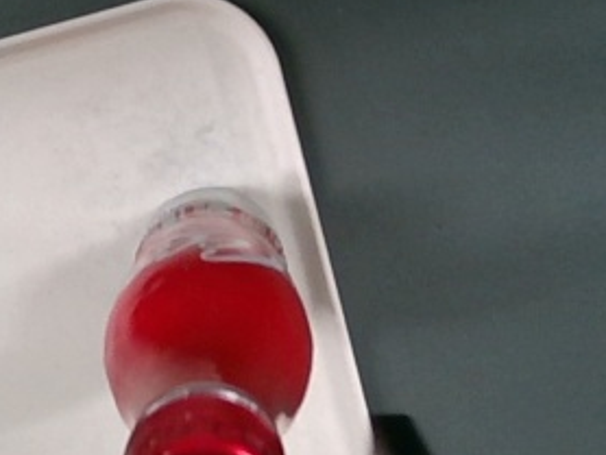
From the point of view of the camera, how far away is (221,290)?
19.6 cm

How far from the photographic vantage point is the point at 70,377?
12.43 inches

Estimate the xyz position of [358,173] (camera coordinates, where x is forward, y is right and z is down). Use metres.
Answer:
(0.318, 0.020, -0.021)

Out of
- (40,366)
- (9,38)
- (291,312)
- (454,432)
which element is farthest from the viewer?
(454,432)

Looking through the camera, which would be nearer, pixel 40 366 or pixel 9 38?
pixel 9 38

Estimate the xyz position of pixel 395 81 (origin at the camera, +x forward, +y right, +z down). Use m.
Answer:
(0.314, 0.033, -0.054)

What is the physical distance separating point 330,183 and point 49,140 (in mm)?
106

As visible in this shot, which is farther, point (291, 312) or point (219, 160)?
point (219, 160)

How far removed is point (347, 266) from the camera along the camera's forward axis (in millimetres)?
324

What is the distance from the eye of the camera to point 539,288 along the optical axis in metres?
0.335

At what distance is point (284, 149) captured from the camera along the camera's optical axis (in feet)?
1.020

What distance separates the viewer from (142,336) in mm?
192

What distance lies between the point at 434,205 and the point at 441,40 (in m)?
0.061

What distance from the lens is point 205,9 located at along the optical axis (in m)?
0.298

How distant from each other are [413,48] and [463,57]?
0.019 m

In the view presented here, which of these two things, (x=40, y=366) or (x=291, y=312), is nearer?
(x=291, y=312)

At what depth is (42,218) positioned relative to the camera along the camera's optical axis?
0.304m

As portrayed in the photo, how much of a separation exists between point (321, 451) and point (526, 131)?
143 mm

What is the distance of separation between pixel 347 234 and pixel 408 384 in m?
0.063

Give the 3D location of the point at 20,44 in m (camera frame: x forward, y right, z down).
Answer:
(0.292, -0.103, -0.067)

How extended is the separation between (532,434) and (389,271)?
0.086m

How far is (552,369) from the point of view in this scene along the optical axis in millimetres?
342

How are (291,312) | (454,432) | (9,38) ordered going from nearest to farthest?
(291,312), (9,38), (454,432)
